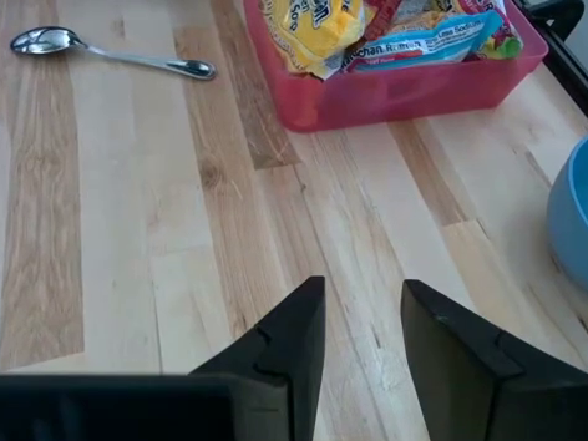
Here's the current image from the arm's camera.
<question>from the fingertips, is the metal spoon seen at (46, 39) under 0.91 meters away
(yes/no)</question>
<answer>yes</answer>
